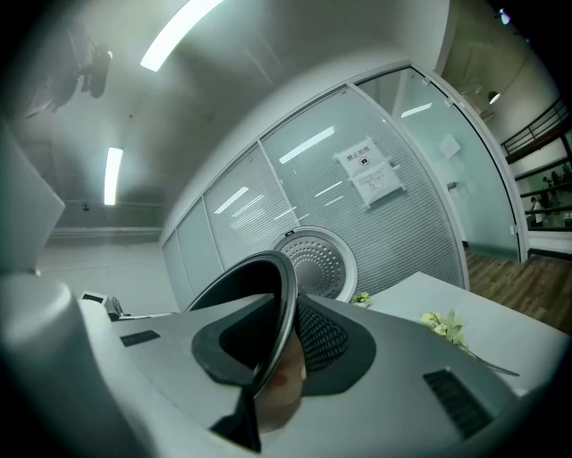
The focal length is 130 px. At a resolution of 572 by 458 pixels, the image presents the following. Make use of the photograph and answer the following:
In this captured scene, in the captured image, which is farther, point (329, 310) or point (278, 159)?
point (278, 159)

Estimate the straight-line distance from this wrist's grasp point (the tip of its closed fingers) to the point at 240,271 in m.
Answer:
0.079

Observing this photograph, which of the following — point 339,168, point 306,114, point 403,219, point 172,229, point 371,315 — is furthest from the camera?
point 172,229

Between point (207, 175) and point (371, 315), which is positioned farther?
point (207, 175)

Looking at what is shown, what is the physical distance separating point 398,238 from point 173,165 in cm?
353.1

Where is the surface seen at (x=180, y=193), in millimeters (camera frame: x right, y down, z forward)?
(-1872, -603, 2020)

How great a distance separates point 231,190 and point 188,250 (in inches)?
51.98

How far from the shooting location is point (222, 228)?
1.508 m

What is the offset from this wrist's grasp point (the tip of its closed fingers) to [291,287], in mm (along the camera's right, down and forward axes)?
(13, -2, 3)

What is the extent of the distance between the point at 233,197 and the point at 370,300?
151.4 centimetres

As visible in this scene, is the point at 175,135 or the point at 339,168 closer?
the point at 339,168

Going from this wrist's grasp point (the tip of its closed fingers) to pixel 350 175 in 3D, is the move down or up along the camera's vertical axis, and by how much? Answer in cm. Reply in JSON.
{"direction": "up", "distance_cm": 44.2}

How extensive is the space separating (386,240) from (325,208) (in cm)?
50.8

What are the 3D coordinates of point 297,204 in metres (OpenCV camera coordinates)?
(0.103, -0.193, 1.118)

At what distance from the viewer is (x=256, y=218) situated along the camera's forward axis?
50.79 inches

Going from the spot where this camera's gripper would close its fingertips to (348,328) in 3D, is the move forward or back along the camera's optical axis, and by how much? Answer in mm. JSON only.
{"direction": "back", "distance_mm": 50}

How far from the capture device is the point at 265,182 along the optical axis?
4.105 feet

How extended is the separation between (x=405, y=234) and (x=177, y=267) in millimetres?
3301

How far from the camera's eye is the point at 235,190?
4.680 ft

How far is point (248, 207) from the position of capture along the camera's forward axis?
1.336m

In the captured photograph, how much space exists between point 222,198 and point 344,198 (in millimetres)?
1342

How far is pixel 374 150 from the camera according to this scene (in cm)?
83.5

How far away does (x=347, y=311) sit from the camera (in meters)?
0.071

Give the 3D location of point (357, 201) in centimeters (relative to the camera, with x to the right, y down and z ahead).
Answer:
(53.8, -18.9, 91.5)

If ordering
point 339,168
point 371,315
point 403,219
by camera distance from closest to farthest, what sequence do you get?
point 371,315 < point 403,219 < point 339,168

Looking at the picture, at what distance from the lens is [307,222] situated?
3.541 ft

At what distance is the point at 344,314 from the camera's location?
0.068m
